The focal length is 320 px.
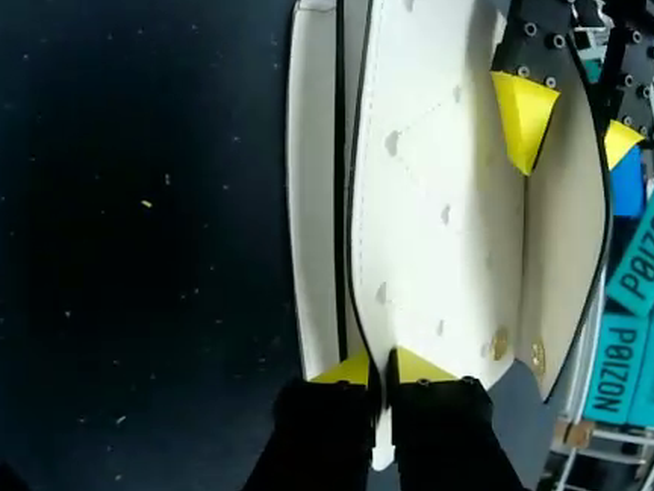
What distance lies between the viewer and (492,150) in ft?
0.423

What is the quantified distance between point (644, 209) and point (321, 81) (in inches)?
34.67

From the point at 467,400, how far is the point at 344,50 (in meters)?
0.144

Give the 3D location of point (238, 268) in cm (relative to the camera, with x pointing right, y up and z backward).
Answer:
(-3.2, -0.9, -11.2)

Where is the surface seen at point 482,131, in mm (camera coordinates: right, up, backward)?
(67, 50, -122)

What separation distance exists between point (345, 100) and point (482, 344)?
138 mm

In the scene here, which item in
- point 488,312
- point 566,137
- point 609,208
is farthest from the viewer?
point 488,312

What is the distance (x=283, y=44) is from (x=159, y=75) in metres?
0.054

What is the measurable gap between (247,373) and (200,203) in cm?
6.4

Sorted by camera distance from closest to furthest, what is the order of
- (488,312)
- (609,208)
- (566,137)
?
(609,208), (566,137), (488,312)

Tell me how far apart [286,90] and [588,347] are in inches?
36.77

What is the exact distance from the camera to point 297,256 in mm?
124

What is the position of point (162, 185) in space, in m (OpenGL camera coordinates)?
(-0.056, 0.019, -0.096)

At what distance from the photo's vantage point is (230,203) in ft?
0.360

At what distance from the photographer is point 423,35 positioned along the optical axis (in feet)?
0.298

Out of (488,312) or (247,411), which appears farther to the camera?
(488,312)

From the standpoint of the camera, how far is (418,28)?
8.9 centimetres

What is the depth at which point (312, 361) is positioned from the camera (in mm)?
131

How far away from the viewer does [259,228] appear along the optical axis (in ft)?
0.381

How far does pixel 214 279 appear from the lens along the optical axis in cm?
10.8

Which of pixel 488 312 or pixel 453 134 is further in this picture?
pixel 488 312

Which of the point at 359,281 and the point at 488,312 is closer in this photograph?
the point at 359,281

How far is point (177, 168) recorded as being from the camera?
0.098 meters
